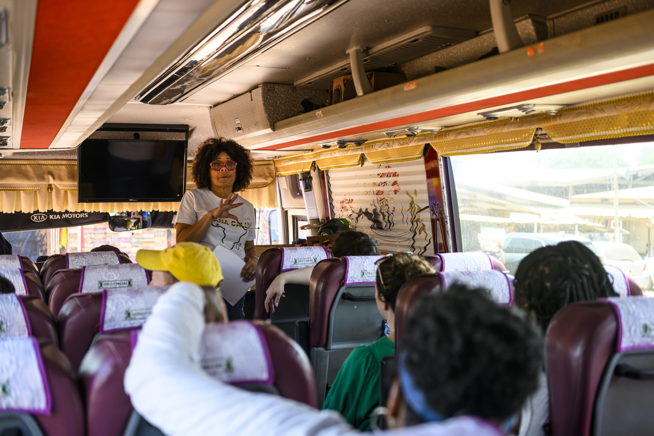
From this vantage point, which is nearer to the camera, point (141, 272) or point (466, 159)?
point (141, 272)

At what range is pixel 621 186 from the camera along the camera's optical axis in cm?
341

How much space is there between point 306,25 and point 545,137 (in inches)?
77.4

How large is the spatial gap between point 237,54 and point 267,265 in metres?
1.41

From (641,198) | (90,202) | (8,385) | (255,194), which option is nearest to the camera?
(8,385)

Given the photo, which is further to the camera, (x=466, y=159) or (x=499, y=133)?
(x=466, y=159)

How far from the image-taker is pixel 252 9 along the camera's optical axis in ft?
7.59

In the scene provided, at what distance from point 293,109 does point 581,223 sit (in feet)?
9.21

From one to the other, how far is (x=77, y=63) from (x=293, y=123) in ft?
7.93

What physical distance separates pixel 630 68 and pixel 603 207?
5.68 feet

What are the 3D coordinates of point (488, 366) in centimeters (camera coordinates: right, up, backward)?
(25, -23, -75)

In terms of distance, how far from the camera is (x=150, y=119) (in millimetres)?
6293

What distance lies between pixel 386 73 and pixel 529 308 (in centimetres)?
259

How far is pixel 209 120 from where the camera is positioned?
6.32 m

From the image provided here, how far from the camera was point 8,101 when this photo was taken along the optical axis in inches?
105

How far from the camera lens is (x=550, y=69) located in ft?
7.23

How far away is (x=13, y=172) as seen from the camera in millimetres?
6738

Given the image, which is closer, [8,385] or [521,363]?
[521,363]

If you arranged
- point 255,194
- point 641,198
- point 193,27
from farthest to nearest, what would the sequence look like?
point 255,194 > point 641,198 > point 193,27

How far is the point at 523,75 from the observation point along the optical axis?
231cm

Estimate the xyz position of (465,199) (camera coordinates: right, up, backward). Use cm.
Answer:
(136, 19, -480)

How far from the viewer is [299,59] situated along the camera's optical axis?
3.98 metres

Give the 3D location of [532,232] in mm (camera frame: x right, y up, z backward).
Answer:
(1733, -124, -4113)
